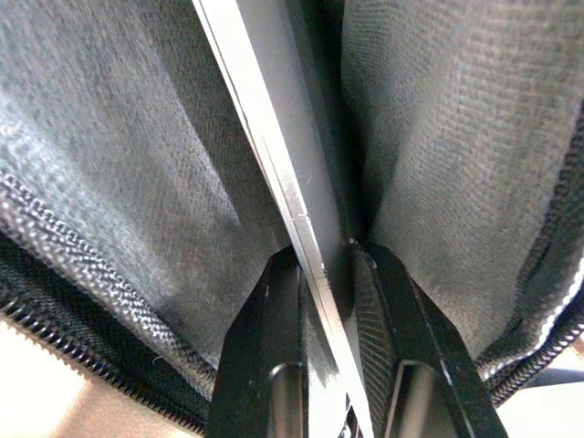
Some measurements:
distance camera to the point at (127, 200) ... 6.9 centimeters.
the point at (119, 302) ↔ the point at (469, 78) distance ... 7.4 centimeters.
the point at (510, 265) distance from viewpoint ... 6.7 centimeters.
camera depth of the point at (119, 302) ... 6.9 centimeters.
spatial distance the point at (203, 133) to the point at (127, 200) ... 2.1 centimeters.
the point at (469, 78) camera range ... 5.8 centimeters.
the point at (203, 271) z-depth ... 8.6 centimeters.
